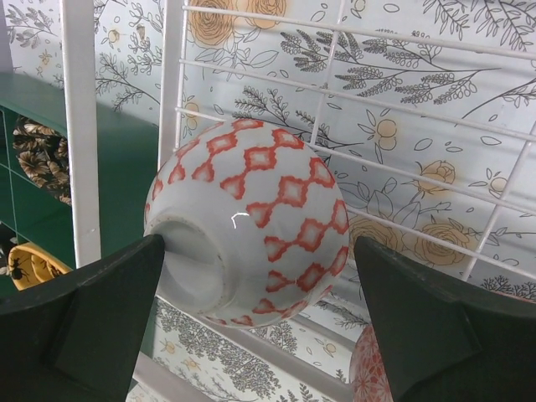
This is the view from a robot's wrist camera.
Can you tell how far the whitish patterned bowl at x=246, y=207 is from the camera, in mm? Around 127 mm.
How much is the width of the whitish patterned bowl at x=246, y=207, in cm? Around 8.0 cm.
